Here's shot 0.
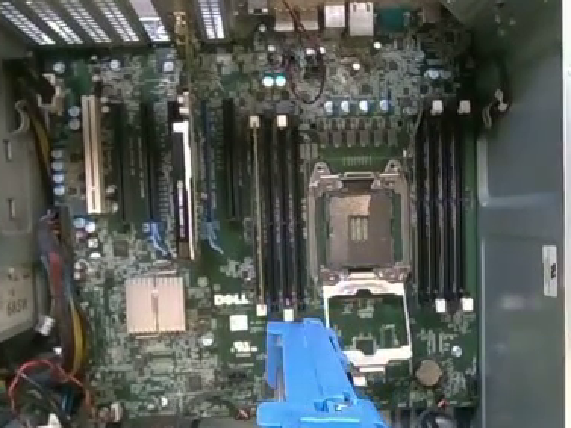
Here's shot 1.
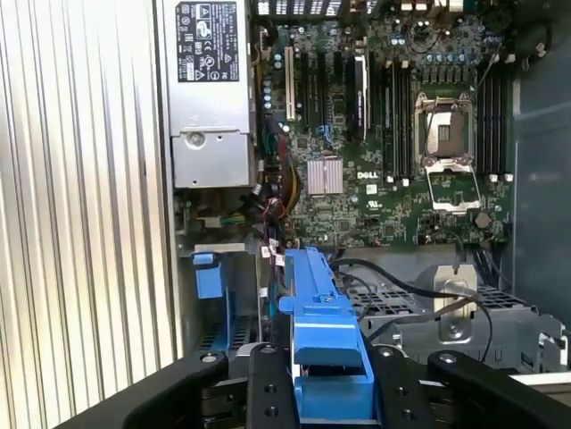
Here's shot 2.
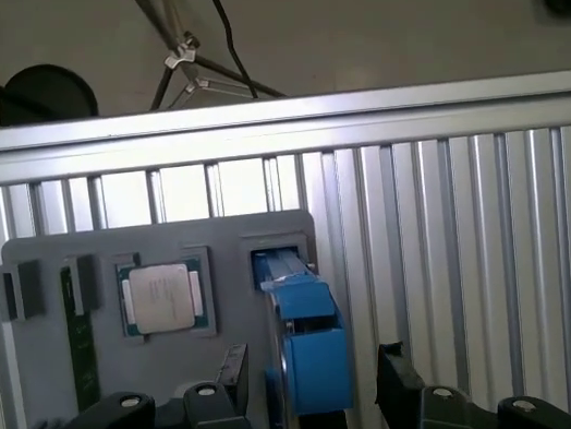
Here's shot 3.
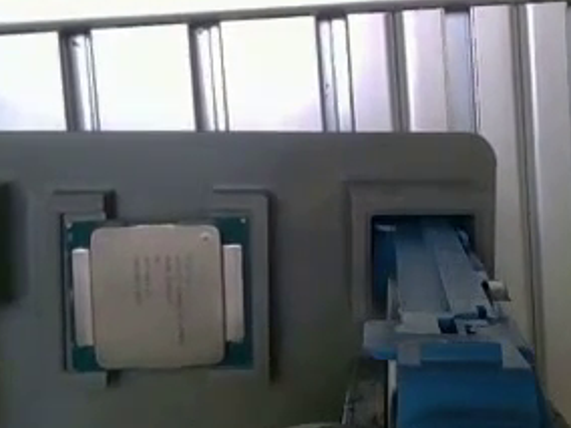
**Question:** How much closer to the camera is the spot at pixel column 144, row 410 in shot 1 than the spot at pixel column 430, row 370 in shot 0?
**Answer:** 38.8cm

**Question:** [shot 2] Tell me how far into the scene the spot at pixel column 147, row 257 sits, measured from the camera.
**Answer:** 28.3cm

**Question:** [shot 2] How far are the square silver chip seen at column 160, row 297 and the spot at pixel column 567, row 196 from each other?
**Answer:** 29.0cm

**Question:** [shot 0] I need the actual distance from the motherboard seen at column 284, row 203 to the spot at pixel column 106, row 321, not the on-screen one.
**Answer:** 16.6cm

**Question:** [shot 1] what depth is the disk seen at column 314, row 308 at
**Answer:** 11.9cm

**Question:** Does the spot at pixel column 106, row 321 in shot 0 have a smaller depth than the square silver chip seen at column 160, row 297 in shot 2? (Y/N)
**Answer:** N

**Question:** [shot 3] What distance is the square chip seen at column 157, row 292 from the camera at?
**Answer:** 23.9cm

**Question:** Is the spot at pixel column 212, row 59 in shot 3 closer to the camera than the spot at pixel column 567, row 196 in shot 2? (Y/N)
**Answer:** Y

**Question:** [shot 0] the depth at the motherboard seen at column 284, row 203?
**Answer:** 46.5cm

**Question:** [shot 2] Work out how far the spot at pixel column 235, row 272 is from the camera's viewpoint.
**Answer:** 28.5cm

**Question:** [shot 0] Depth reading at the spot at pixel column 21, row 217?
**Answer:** 41.4cm

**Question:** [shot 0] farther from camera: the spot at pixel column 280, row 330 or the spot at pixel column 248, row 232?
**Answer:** the spot at pixel column 248, row 232

